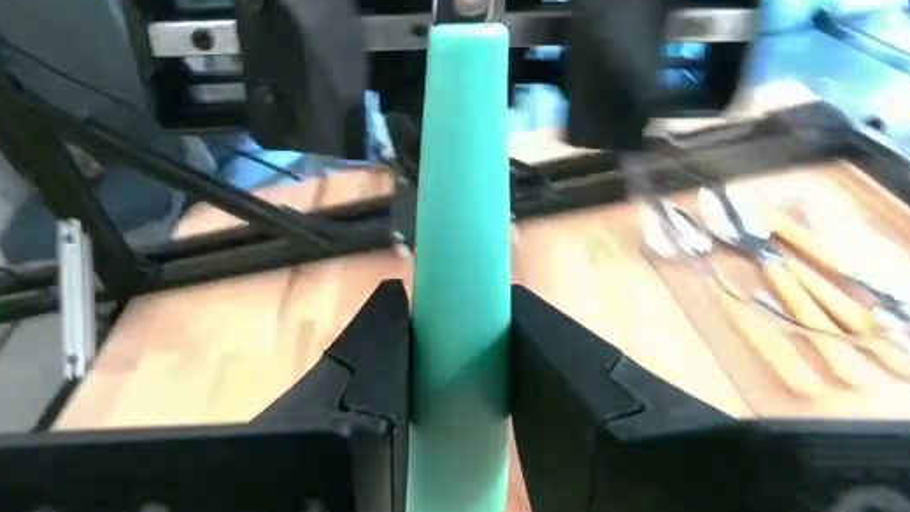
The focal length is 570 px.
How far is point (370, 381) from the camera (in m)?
0.07
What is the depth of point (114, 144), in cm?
51.8
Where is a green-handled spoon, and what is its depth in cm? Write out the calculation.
Location: (467, 227)
Opposite edges: (417, 207), (508, 210)
Apparent size = √((508 - 417)² + (210 - 207)²) = 91 px
Physical size ≈ 1.4 cm
Distance = focal length · physical size / apparent size = 570 · 1.4 / 91 = 8.8 cm
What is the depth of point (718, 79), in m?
0.17
